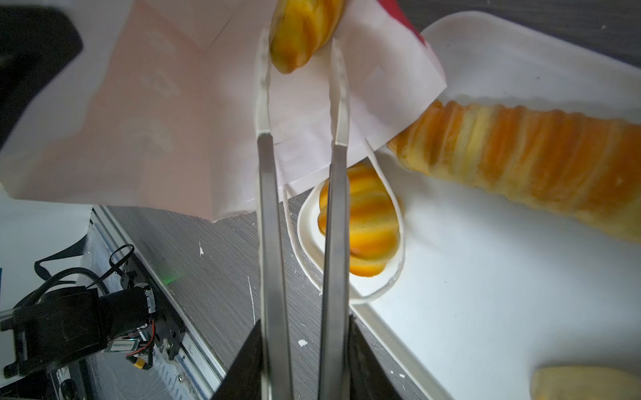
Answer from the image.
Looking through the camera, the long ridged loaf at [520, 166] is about 13.3 cm away.
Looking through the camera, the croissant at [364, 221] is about 15.9 cm away.
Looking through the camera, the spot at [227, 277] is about 30.3 cm away.
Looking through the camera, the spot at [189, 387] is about 33.6 cm away.
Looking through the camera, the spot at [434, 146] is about 15.3 cm away.
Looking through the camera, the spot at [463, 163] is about 14.7 cm away.
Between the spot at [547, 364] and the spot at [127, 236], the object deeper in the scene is the spot at [127, 236].
